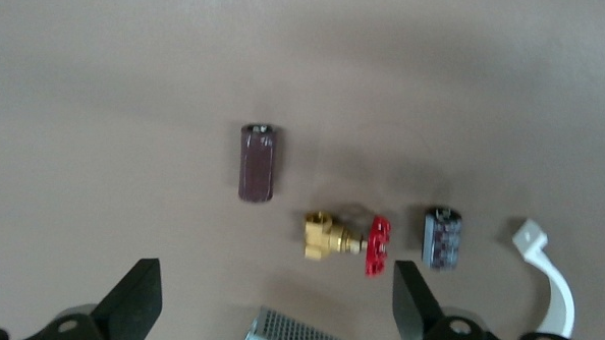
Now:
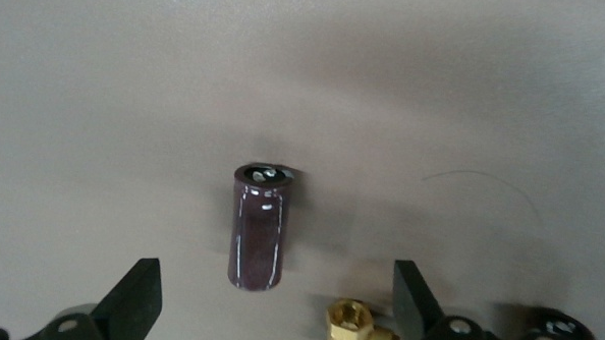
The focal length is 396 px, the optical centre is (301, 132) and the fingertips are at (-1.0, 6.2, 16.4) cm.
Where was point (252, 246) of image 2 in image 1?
[253, 174]
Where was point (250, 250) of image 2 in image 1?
[252, 177]
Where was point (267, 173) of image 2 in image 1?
[262, 128]
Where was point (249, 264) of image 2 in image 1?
[252, 185]
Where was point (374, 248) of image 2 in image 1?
[331, 175]
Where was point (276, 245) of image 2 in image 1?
[269, 173]
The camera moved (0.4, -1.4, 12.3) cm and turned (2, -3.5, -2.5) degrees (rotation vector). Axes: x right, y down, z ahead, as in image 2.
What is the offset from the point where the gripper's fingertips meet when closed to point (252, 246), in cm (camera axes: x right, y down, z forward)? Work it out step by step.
In image 1: (253, 174)
Lens distortion: small
Without the rotation = (253, 174) rotated by (-2, 3.5, 2.5) degrees = (275, 186)
Parallax in y = 186 - 246 = -60 px
Pixels from centre = 186 - 132 = 54 px
Depth = (focal length * move down - pixels from centre * move ahead) / parallax = (396 * (-1.4) - 54 * 12.3) / (-60) = (-554.4 - 664.2) / (-60) = -1218.6 / (-60) = 20.3 cm
Right of the camera = (x - centre x) * depth / focal length = (252 - 301) * 20.3 / 396 = -2.5 cm
Down from the camera = (y - centre y) * depth / focal length = (246 - 132) * 20.3 / 396 = 5.8 cm
From the fingertips = (right, down, depth) - fingertips = (-2.5, 5.8, 20.3) - (-1.0, 6.2, 16.4) = (-1.5, -0.4, 3.9) cm
Between the fingers? no
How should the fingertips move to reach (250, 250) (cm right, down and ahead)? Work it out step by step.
In image 1: (252, 177)
Lens distortion: small
Without the rotation = (252, 177) rotated by (-2, 3.5, 2.5) degrees = (274, 189)
Parallax in y = 189 - 250 = -61 px
Pixels from centre = 189 - 132 = 57 px
Depth = (focal length * move down - pixels from centre * move ahead) / parallax = (396 * (-1.4) - 57 * 12.3) / (-61) = (-554.4 - 701.1) / (-61) = -1255.5 / (-61) = 20.6 cm
Right of the camera = (x - centre x) * depth / focal length = (250 - 301) * 20.6 / 396 = -2.7 cm
Down from the camera = (y - centre y) * depth / focal length = (250 - 132) * 20.6 / 396 = 6.1 cm
From the fingertips = (right, down, depth) - fingertips = (-2.7, 6.1, 20.6) - (-1.0, 6.2, 16.4) = (-1.7, -0.1, 4.2) cm
Between the fingers? no
